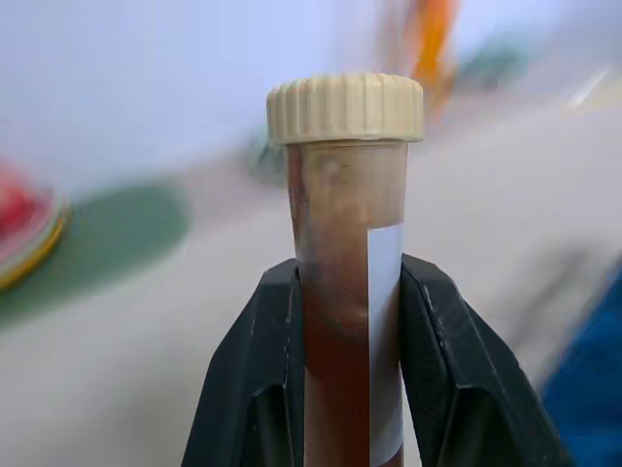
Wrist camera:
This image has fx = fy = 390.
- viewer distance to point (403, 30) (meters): 0.591
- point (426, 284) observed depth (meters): 0.074
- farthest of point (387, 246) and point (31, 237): point (31, 237)
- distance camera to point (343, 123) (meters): 0.067
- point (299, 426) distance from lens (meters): 0.068
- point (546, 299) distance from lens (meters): 0.299
